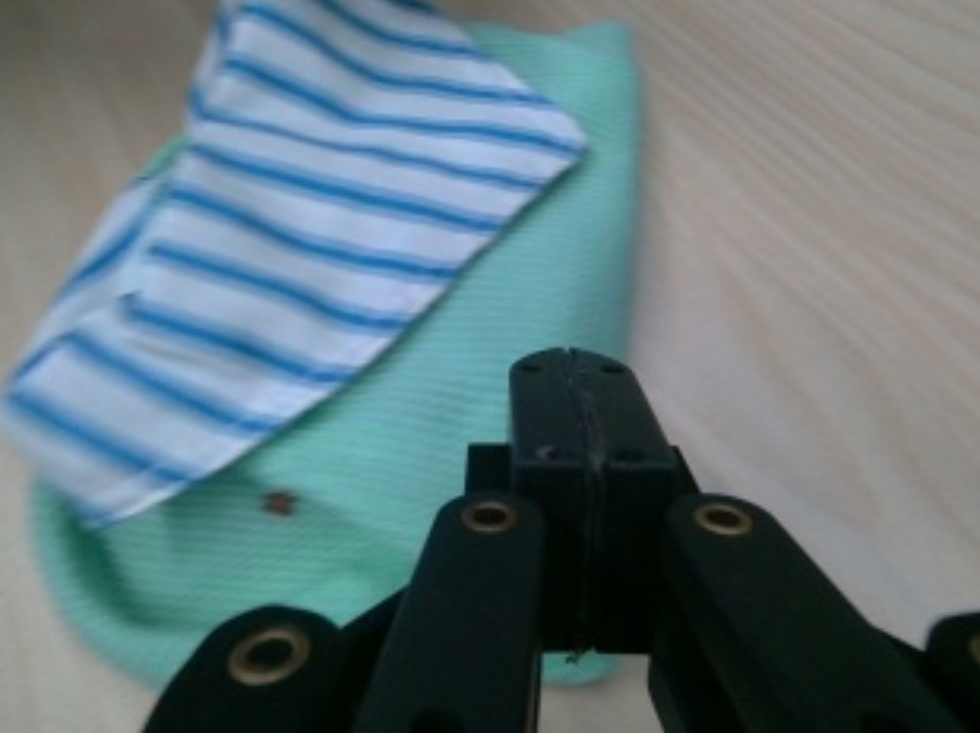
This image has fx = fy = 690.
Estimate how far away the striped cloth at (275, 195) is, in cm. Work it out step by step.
True size ≈ 16.0 cm
Edges: (22, 449), (449, 22)
Size in the image = √((449 − 22)² + (449 − 22)²) = 604 px
Depth = focal length × true size / size in the image = 690 × 16.0 / 604 = 18.3 cm
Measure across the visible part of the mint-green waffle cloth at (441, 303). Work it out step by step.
True size ≈ 18.4 cm
Edges: (109, 655), (637, 97)
Size in the image = √((637 − 109)² + (655 − 97)²) = 768 px
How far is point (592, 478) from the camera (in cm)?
6.9
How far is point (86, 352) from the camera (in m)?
0.155
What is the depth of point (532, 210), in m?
0.175
